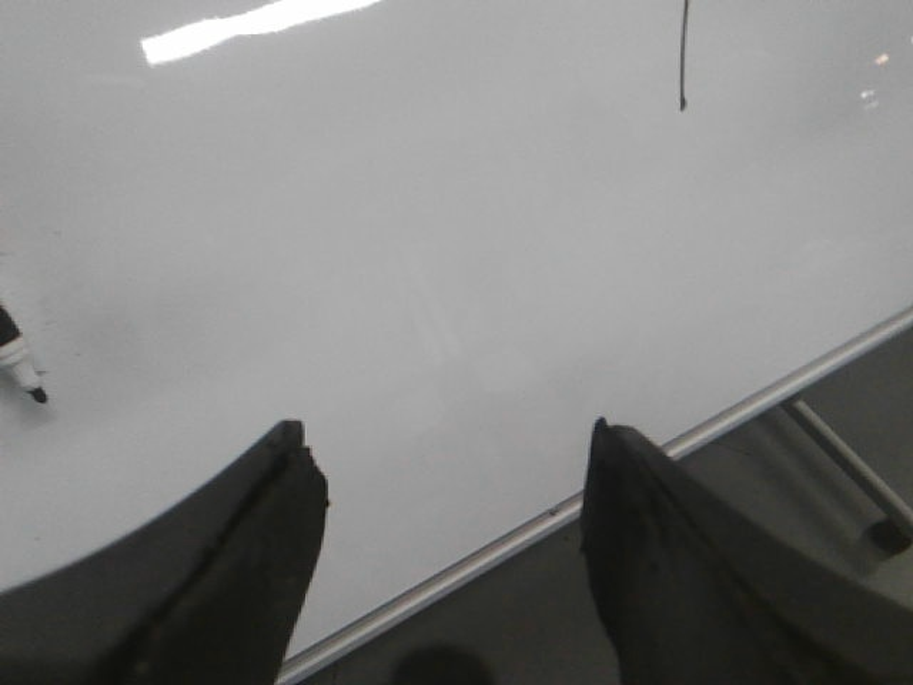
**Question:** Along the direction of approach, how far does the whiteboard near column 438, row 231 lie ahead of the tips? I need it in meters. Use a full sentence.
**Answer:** Along the gripper's pointing direction, the whiteboard near column 438, row 231 lies ahead of the fingertips by 0.261 m.

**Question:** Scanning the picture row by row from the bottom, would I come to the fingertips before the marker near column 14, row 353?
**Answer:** Yes.

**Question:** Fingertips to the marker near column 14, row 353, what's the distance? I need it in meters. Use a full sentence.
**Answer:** The straight-line distance between the gripper tips and the marker near column 14, row 353 is 0.257 m.

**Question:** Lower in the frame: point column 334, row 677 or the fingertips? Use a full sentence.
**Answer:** Point column 334, row 677 is lower in the frame.

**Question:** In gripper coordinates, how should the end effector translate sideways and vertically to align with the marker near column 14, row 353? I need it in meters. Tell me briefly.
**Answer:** Move 0.182 m to the left and 0.047 m down.

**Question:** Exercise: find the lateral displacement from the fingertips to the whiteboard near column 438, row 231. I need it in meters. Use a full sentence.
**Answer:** Compared with the fingertips, the whiteboard near column 438, row 231 sits off to the side by 0.006 m to the left.

